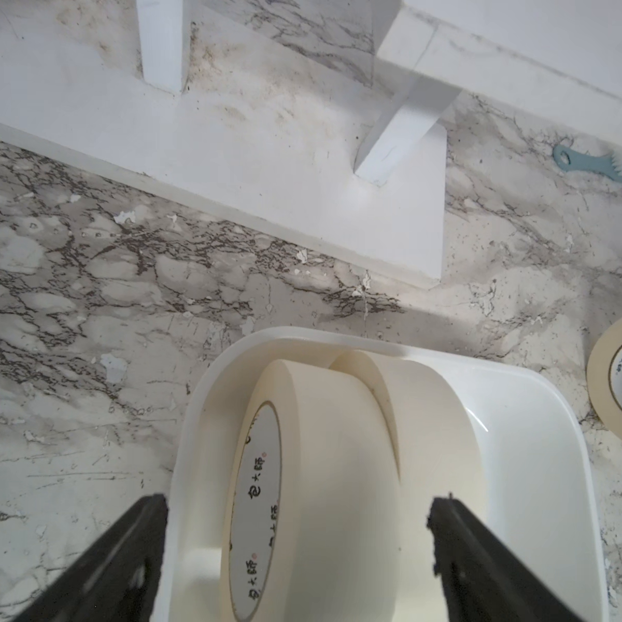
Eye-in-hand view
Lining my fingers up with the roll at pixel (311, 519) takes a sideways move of 4 mm right.
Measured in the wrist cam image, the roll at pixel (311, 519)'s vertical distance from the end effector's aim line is 4 mm down.
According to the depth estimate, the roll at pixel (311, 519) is 98 mm from the camera.
